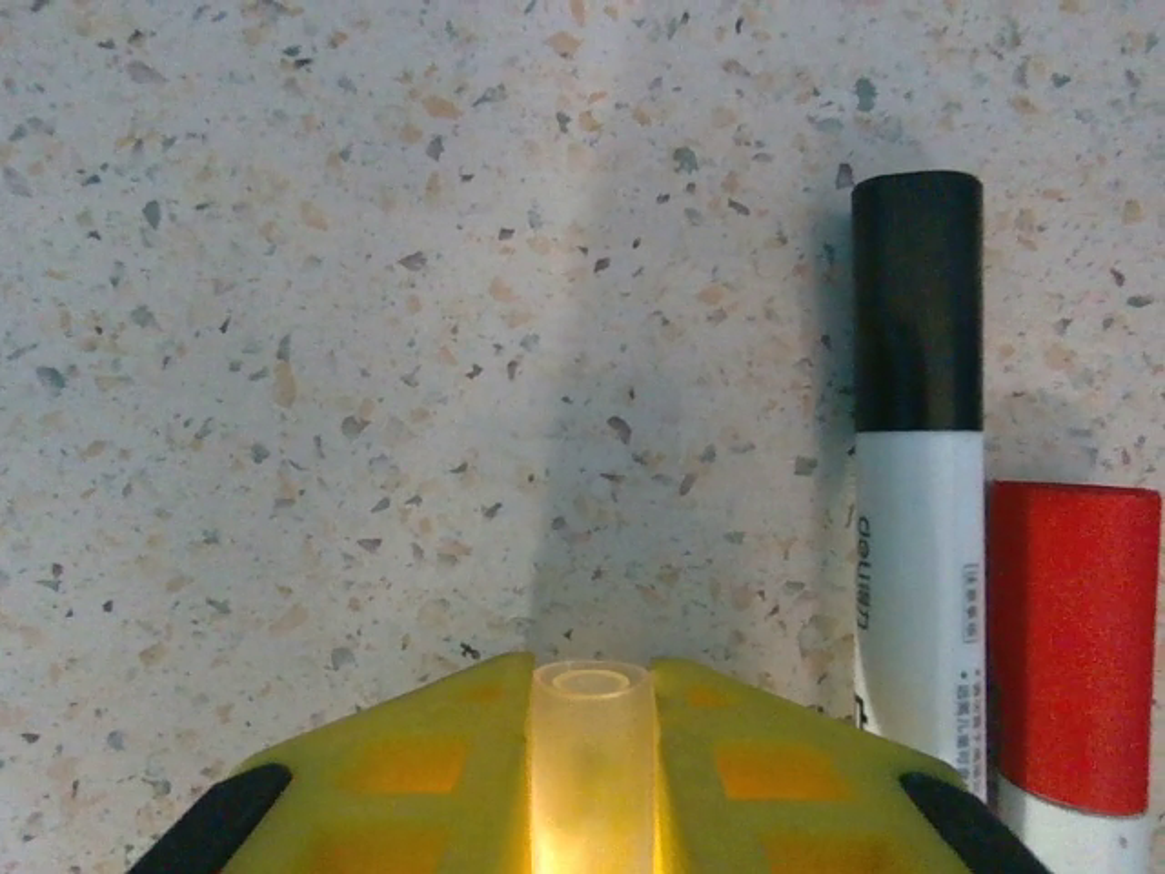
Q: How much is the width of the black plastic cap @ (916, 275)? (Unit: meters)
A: 0.015
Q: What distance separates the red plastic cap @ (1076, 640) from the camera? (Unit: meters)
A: 0.084
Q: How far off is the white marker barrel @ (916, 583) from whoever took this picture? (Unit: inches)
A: 3.3
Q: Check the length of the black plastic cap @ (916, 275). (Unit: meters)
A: 0.031
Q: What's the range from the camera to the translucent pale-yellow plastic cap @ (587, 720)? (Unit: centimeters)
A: 8.2
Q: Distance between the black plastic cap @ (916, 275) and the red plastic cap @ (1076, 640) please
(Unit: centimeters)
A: 4.7
